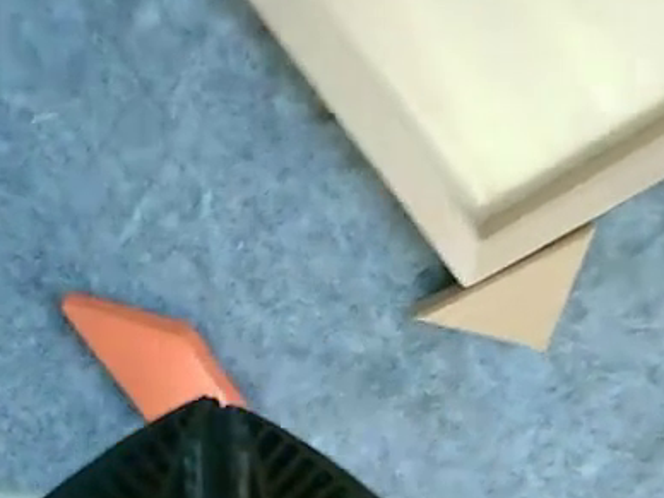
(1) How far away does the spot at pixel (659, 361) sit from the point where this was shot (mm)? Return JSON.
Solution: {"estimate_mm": 211}
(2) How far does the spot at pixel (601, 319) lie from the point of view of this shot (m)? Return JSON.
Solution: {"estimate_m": 0.206}
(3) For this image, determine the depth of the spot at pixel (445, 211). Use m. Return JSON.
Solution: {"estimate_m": 0.182}
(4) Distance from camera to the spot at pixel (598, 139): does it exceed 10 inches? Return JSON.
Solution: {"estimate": false}
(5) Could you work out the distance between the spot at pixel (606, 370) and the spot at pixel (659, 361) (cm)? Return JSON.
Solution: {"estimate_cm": 1.3}
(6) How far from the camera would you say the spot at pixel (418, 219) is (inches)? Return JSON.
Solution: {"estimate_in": 7.2}
